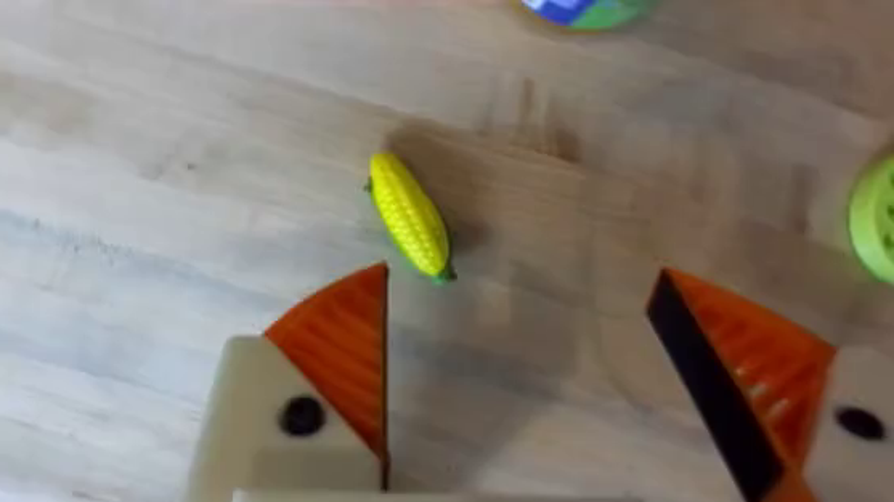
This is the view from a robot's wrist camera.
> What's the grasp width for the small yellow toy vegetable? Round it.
4 centimetres
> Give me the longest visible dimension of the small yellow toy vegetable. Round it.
10 centimetres
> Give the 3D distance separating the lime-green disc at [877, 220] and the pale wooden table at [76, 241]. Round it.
55 centimetres
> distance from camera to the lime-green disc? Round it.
40 centimetres
